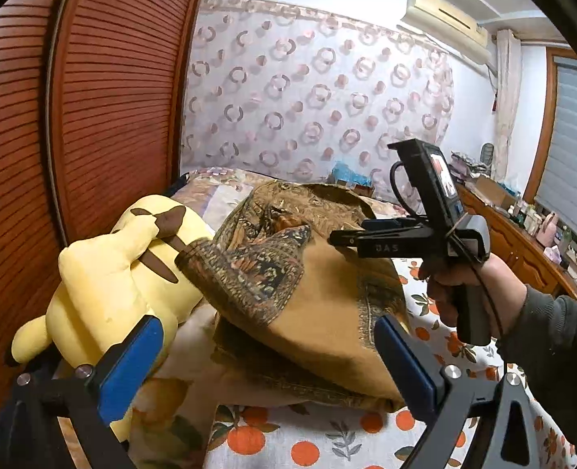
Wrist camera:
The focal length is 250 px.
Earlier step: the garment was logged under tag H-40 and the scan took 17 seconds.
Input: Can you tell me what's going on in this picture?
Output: A person's hand holds a black handheld device with a screen in a bedroom, near a brown patterned garment and a yellow plush toy, with dark gripper parts with blue pads in the foreground.
Input: Quick one: depth of the yellow plush toy seen at x=110, y=276?
Output: 0.272 m
Input: I'd like the distance from the camera to the orange-print sheet seen at x=307, y=452.
Output: 0.127 m
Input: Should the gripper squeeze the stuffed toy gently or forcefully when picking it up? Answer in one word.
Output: Gently
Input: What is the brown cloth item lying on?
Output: It is lying on a bed covered with a printed sheet.
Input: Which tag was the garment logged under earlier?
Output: The garment was logged under tag H-40.
Input: Note to self: check how much farther the spot at x=224, y=188 is from the camera than the spot at x=102, y=317.
Output: 0.849 m
